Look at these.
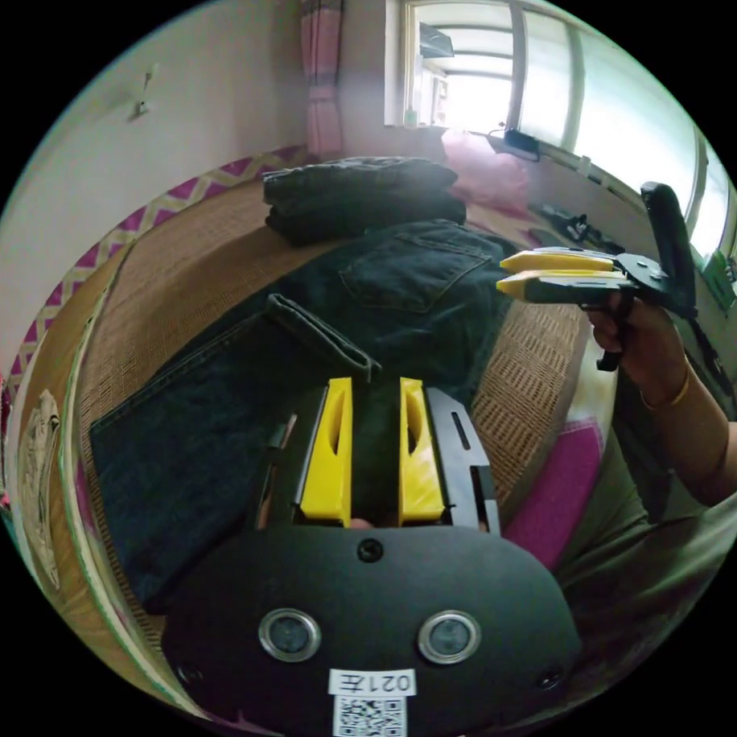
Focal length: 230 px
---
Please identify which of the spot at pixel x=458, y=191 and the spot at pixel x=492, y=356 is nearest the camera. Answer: spot at pixel x=492, y=356
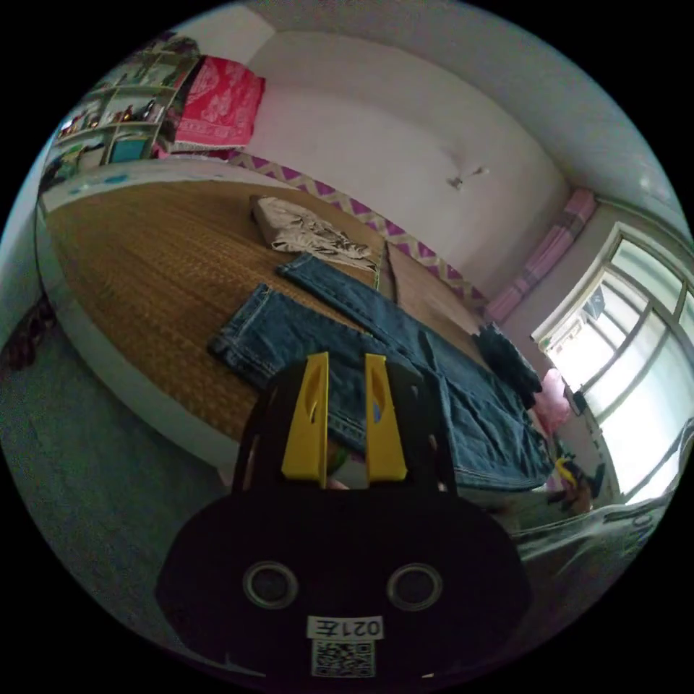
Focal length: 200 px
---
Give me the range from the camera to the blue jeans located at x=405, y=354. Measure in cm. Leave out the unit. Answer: 50.4
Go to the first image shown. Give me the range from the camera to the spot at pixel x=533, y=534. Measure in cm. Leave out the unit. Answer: 13.2
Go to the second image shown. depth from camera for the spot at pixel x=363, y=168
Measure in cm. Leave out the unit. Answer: 143.4
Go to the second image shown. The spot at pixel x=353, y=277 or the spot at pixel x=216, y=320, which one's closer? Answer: spot at pixel x=216, y=320
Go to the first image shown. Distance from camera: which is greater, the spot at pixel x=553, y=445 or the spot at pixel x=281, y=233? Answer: spot at pixel x=281, y=233
